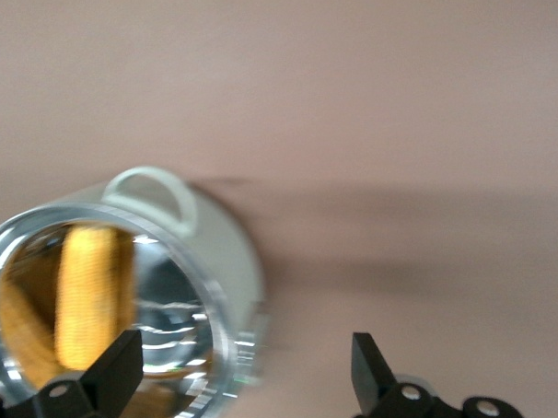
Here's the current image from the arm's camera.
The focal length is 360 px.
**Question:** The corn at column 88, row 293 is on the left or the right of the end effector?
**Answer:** left

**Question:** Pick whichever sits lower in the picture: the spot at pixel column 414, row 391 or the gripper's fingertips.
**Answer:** the spot at pixel column 414, row 391

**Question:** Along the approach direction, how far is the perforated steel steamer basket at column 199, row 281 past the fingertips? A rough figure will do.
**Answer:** 11 cm

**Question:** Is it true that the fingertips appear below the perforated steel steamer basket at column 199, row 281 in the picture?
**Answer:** yes

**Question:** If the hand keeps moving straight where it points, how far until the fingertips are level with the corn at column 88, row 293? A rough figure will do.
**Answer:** 15 cm

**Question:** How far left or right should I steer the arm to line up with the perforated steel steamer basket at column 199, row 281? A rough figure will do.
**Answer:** left: 5 cm

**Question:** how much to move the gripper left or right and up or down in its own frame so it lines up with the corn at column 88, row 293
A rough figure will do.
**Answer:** left: 16 cm, down: 3 cm

